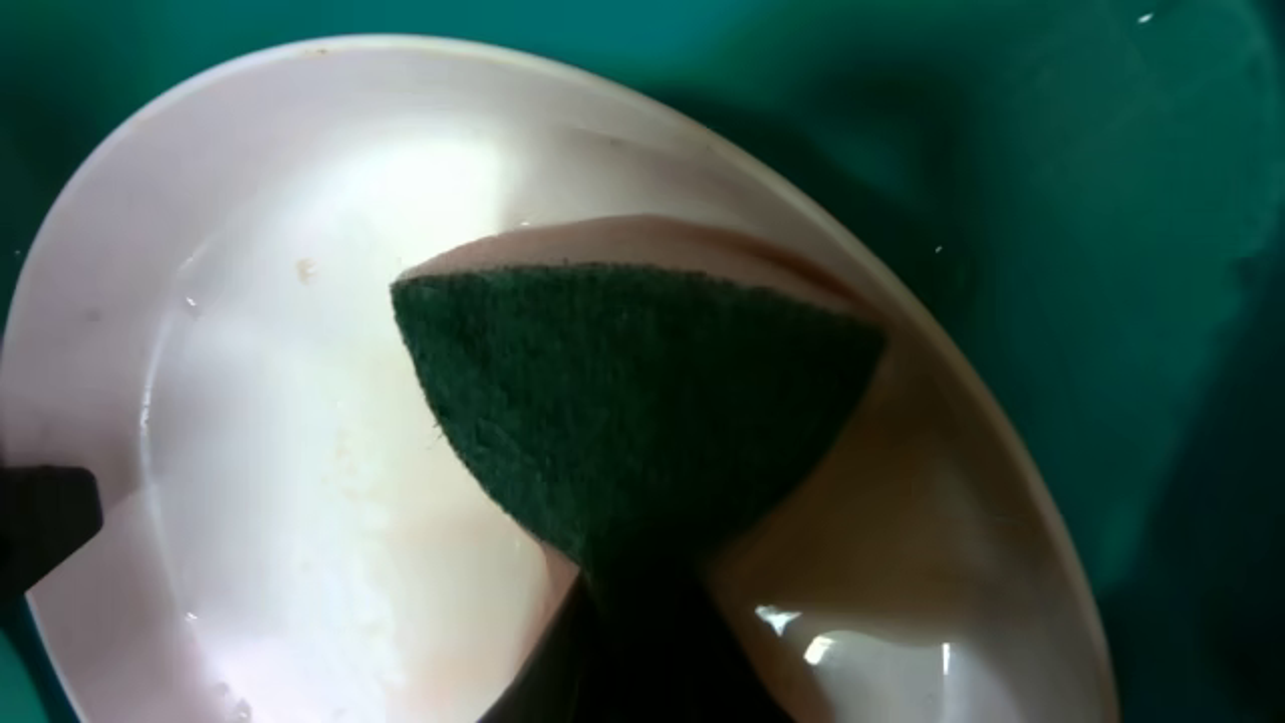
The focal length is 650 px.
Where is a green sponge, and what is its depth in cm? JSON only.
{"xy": [633, 402], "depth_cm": 7.5}
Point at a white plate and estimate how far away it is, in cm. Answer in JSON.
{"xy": [262, 402], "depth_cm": 12.4}
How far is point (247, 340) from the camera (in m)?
0.122
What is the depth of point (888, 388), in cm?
8.7
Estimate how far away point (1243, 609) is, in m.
0.079
